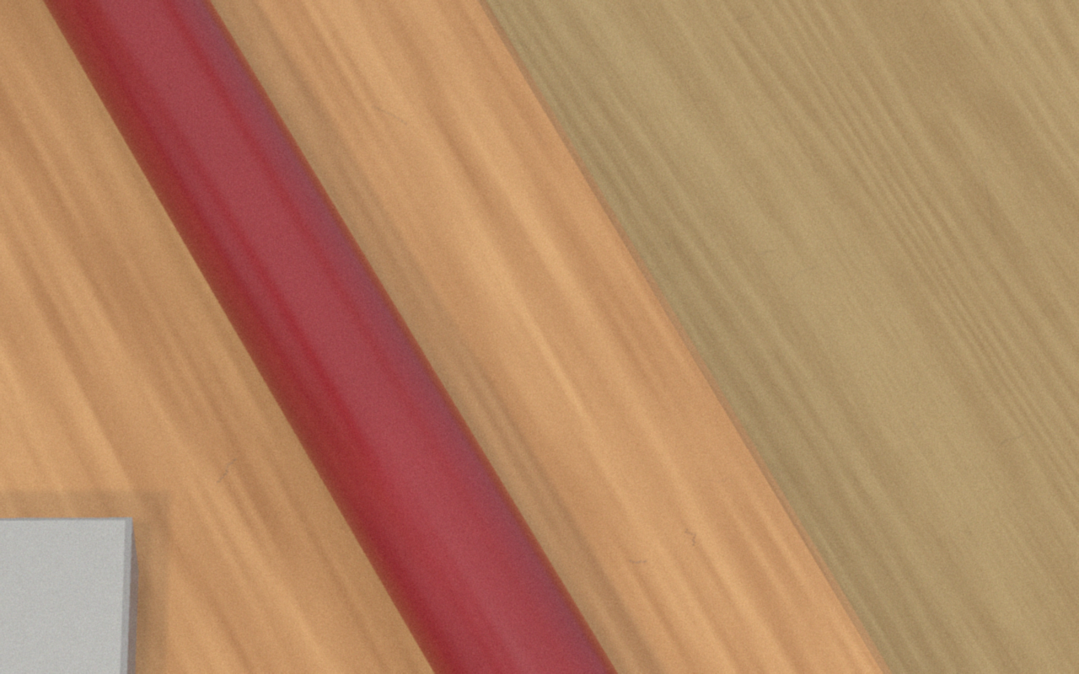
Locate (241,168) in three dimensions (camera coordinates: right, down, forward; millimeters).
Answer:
(-49, -28, 692)

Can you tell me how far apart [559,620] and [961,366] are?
3.332ft

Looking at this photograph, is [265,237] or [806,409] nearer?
[265,237]

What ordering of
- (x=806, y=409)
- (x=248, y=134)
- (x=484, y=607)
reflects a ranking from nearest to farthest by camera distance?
1. (x=484, y=607)
2. (x=248, y=134)
3. (x=806, y=409)

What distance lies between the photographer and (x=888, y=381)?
165.2 cm

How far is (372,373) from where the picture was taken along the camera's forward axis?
0.67 meters

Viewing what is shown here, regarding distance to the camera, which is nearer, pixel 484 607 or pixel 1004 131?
pixel 484 607

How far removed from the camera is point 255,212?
0.69 m

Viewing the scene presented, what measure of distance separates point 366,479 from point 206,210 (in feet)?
0.19

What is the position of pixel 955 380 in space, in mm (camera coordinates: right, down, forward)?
(162, 17, 1653)

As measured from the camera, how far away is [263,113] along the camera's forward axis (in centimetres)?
70.1

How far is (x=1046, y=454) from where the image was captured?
5.370 feet

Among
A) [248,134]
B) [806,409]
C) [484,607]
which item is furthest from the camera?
[806,409]

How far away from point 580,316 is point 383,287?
3.8 centimetres

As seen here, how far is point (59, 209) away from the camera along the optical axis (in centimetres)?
71.8

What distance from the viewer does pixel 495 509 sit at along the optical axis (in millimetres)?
664

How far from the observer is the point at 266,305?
68.3 centimetres

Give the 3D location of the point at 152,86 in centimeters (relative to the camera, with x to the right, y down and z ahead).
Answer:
(-6.4, -4.1, 70.2)

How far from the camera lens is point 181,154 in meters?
0.70

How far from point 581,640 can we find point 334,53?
0.13m

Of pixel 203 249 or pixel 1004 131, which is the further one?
pixel 1004 131

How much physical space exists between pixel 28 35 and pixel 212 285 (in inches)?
2.75

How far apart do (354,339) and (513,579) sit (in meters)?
0.05
